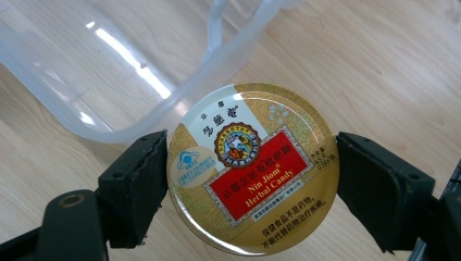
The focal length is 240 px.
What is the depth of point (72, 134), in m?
0.23
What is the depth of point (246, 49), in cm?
27.0
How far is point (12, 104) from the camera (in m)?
0.22
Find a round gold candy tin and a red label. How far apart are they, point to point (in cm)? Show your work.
Round gold candy tin: pixel (253, 165), depth ≈ 8.4 cm
Red label: pixel (245, 185), depth ≈ 8.4 cm
Difference across the image ≈ 0.8 cm
Depth difference = 8.4 − 8.4 = 0.0 cm
Distance = √(difference across the image² + depth difference²) = √(0.8² + 0.0²) = 0.8 cm
